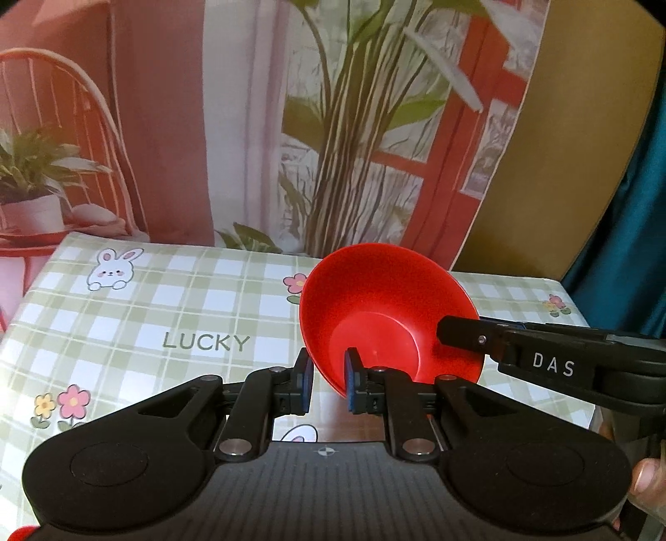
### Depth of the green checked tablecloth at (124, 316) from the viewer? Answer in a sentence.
In this image, the depth of the green checked tablecloth at (124, 316) is roughly 28.4 cm.

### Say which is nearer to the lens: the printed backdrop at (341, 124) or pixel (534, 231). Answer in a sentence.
Of the printed backdrop at (341, 124) and pixel (534, 231), nearest the camera position is the printed backdrop at (341, 124).

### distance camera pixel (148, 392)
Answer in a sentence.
From where the picture was taken, pixel (148, 392) is about 23.2 cm away.

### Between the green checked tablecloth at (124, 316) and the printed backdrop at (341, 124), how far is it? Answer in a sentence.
The printed backdrop at (341, 124) and the green checked tablecloth at (124, 316) sit about 32.0 cm from each other.

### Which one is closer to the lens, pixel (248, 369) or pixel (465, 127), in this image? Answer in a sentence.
From the camera's viewpoint, the closer of pixel (248, 369) and pixel (465, 127) is pixel (248, 369).

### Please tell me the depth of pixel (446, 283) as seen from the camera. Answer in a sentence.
The z-distance from the camera to pixel (446, 283) is 18.9 cm.

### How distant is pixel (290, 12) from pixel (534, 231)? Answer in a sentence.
Measured in 3D, the distance from pixel (534, 231) to pixel (290, 12) is 48.1 cm.

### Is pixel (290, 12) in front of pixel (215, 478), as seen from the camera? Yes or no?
no

